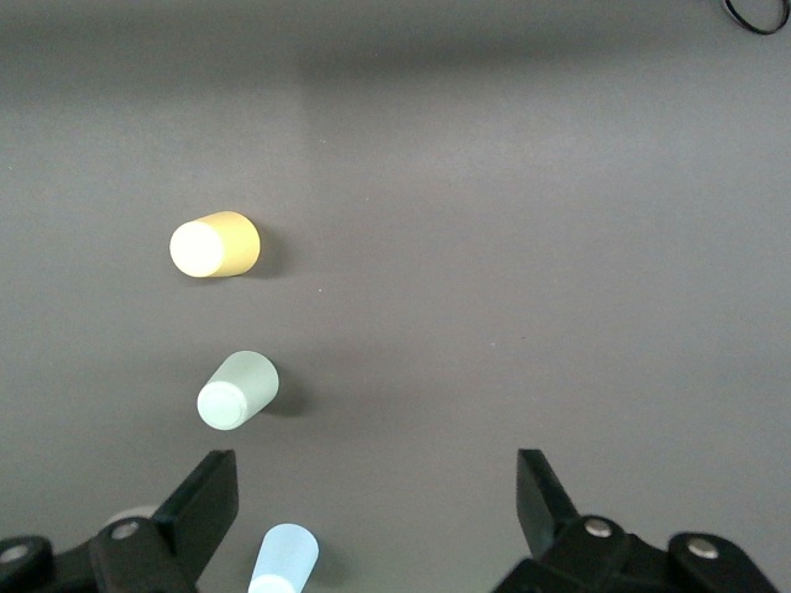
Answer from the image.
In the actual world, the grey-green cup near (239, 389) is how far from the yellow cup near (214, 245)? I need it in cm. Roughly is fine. 15 cm
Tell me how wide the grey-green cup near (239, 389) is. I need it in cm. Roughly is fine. 6 cm
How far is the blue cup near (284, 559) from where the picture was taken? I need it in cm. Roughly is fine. 58 cm
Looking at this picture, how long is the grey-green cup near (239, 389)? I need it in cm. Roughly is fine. 11 cm
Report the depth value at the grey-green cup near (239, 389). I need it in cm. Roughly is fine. 51 cm
